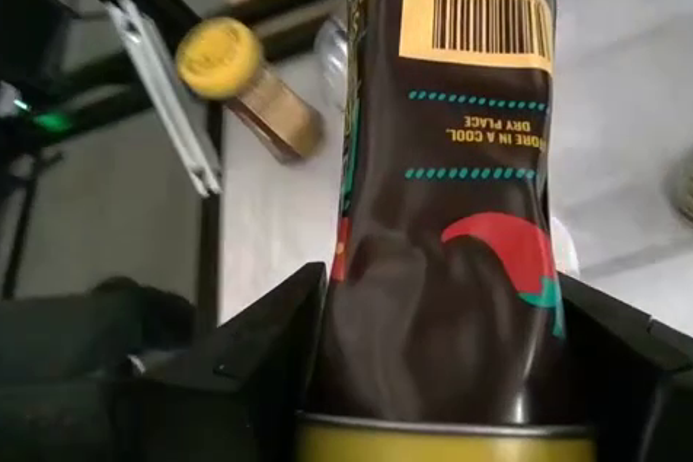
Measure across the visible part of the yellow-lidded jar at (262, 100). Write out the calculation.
Real size ≈ 11.3 cm
Endpoints: (192, 30), (312, 151)
Size in pixels = √((312 - 192)² + (151 - 30)²) = 170 px
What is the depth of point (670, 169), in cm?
26.8
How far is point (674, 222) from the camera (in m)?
0.26
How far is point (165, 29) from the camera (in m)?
0.36
